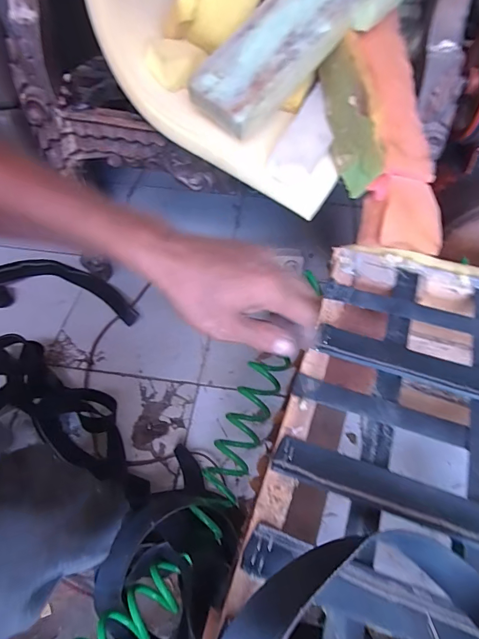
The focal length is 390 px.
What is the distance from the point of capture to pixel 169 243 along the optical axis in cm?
28.5

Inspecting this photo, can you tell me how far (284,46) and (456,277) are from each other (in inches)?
13.23

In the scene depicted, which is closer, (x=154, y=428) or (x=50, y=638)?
(x=50, y=638)

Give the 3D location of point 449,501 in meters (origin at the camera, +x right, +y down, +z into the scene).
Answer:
(0.173, 0.151, 0.297)

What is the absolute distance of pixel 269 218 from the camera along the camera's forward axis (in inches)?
25.03

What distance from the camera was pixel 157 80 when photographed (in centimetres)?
53.2

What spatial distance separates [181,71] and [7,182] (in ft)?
1.195

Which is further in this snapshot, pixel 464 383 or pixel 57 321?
pixel 57 321

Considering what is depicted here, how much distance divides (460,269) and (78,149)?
23.05 inches

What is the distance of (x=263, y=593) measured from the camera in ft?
0.744

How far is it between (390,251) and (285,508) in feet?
1.089

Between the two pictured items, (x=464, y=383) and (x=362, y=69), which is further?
(x=362, y=69)

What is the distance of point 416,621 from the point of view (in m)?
0.249

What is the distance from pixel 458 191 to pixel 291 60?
1.164 feet

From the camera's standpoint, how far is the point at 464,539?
279mm

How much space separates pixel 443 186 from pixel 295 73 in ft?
1.124

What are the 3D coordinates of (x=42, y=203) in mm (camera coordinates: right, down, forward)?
(-135, -77, 280)

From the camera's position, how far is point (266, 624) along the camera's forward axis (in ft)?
0.695

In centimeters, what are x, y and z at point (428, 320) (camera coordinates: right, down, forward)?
(20.9, 0.5, 41.8)

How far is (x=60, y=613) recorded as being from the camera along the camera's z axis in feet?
1.615

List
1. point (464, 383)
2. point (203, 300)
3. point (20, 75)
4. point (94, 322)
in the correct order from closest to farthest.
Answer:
point (203, 300), point (464, 383), point (20, 75), point (94, 322)

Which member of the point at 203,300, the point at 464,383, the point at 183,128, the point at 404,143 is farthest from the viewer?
the point at 183,128

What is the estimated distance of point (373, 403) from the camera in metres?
0.358
